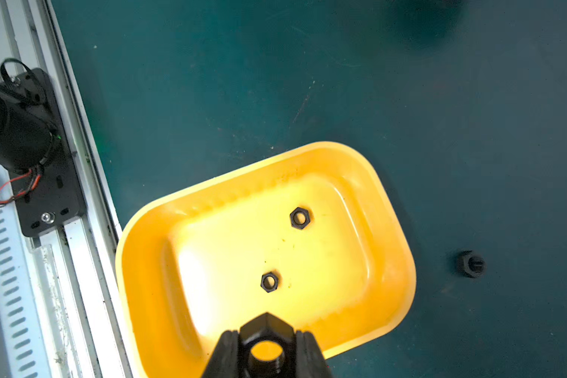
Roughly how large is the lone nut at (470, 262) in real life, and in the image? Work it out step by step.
Actual size ≈ 2.8 cm
Opposite edges: (469, 277), (471, 250)
Size in pixels = √((471 − 469)² + (277 − 250)²) = 27 px
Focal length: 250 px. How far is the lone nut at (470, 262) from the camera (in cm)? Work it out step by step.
Depth = focal length × actual size ÷ size in pixels = 250 × 2.8 ÷ 27 = 25.9 cm
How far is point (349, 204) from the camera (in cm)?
29.6
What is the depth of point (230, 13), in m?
0.363
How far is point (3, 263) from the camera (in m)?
0.290
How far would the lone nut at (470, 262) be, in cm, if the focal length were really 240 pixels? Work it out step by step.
Depth = focal length × actual size ÷ size in pixels = 240 × 2.8 ÷ 27 = 24.9 cm
